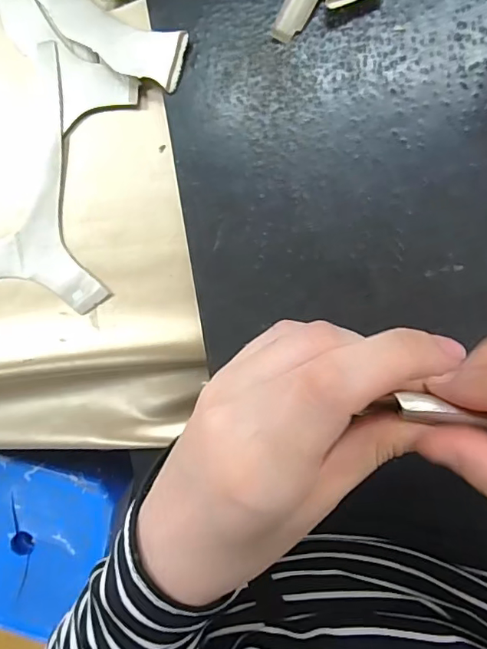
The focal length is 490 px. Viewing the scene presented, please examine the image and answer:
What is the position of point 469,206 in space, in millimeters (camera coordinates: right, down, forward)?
(141, -73, 308)

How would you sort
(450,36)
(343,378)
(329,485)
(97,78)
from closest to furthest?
(343,378), (329,485), (450,36), (97,78)

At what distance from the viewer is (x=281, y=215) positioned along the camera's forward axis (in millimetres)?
323

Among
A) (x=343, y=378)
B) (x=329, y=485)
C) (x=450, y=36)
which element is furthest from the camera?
(x=450, y=36)

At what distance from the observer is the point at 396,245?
12.46 inches

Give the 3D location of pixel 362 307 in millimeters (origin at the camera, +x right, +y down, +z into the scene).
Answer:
(77, -11, 323)

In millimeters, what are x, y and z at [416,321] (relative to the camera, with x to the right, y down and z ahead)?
(110, -2, 315)

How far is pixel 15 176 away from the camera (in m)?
0.360

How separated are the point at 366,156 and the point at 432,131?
0.139 ft

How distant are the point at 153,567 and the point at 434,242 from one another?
0.800 feet

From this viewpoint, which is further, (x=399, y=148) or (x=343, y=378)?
(x=399, y=148)

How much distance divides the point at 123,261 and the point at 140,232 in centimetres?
2.5

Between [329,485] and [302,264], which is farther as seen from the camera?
[302,264]

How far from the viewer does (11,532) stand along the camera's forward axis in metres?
0.697

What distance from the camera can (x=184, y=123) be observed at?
0.322 metres

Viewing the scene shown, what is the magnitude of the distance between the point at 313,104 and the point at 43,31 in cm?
20.2

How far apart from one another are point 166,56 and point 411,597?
15.80 inches

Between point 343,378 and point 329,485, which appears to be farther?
point 329,485

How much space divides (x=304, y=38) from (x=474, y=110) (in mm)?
115

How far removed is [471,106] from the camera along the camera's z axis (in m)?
0.303

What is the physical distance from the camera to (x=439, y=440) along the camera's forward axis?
161 millimetres

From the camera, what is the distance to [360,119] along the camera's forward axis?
0.311m

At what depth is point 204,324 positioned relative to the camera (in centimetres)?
33.4
